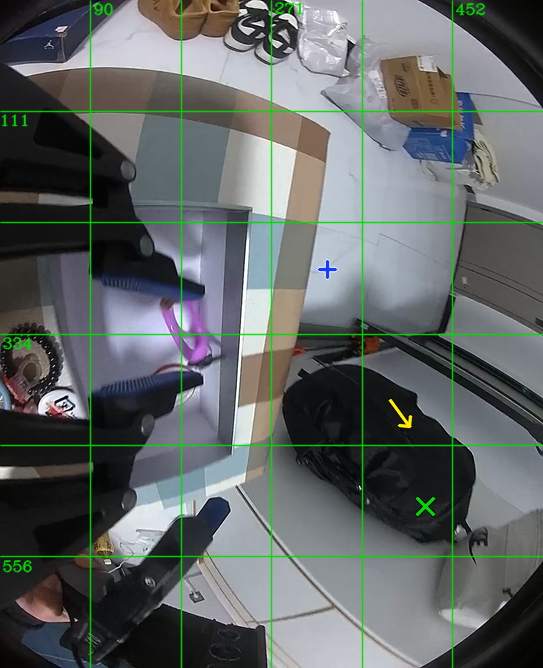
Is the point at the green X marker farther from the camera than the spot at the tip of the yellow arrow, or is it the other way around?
The spot at the tip of the yellow arrow

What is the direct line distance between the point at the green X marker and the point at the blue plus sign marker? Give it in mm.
759 mm

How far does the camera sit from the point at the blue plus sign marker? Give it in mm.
845 mm

